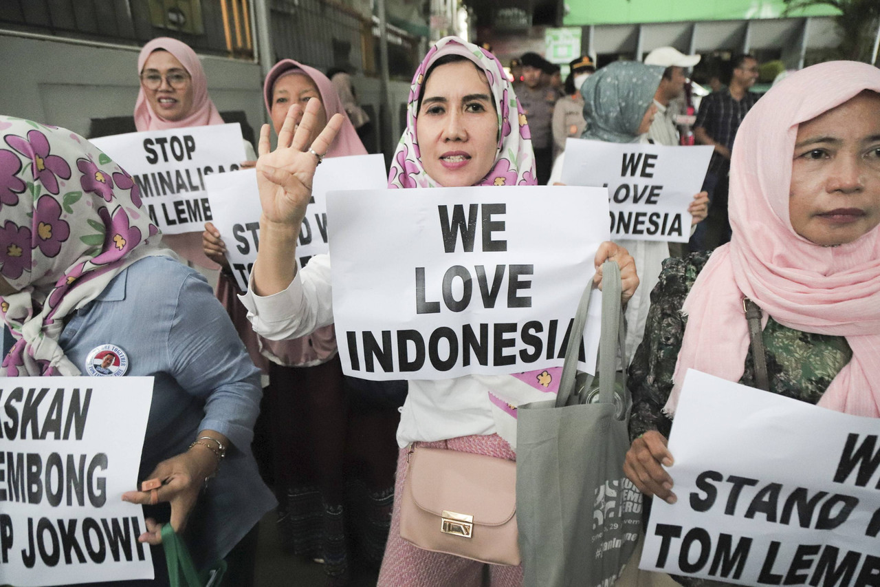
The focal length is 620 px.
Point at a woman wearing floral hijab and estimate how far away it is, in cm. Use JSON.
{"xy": [424, 156], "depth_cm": 99.0}
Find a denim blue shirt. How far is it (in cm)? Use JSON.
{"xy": [184, 389], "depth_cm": 92.4}
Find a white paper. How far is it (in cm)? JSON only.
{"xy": [456, 316], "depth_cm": 88.1}
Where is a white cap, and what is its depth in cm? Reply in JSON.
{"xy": [671, 57], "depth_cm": 316.6}
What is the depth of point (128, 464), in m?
0.793
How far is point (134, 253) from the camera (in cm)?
90.1
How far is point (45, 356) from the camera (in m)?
0.838
